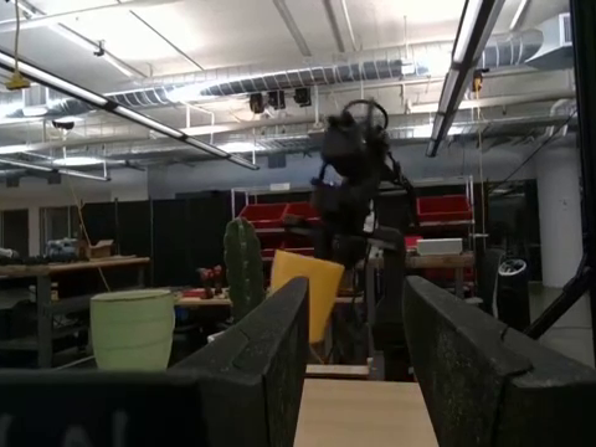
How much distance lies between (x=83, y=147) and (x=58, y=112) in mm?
1039

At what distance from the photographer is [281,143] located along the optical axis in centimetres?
518.6

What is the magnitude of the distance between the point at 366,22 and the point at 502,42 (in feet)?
3.465

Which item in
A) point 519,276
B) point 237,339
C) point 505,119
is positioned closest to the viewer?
point 237,339

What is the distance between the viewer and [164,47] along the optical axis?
3.582m

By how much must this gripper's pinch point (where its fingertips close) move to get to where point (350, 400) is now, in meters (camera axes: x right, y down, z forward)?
(0.033, 0.149, 0.271)

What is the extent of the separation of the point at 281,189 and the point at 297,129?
77.8 centimetres

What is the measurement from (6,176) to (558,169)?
6.579 m

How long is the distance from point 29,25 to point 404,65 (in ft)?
9.658

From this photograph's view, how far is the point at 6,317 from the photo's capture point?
298.9 cm

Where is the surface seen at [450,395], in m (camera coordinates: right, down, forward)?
(0.030, 0.034, 0.076)

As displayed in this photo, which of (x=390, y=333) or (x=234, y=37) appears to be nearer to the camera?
(x=390, y=333)

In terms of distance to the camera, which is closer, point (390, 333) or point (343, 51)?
point (390, 333)

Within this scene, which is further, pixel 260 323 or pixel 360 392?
pixel 360 392

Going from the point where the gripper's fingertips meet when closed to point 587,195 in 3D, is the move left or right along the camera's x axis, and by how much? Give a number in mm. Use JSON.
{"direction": "right", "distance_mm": 491}

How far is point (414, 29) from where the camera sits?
3.287m

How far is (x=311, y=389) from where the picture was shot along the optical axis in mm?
411

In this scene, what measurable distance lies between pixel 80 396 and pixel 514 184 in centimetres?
524.3

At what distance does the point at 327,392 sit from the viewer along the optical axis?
1.307ft

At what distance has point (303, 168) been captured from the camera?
5.168m

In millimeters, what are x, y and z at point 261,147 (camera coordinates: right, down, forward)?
(-459, -978, 5217)

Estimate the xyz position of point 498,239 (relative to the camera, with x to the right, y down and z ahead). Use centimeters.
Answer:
(234.3, 18.1, 452.3)

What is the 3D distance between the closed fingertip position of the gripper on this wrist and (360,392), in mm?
327

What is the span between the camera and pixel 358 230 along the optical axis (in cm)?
54.5

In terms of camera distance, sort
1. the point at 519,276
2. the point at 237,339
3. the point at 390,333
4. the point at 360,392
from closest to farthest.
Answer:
1. the point at 237,339
2. the point at 360,392
3. the point at 390,333
4. the point at 519,276

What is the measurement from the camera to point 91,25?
3.275 m

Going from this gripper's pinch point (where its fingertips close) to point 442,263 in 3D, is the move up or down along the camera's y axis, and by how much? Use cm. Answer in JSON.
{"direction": "down", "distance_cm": 24.2}
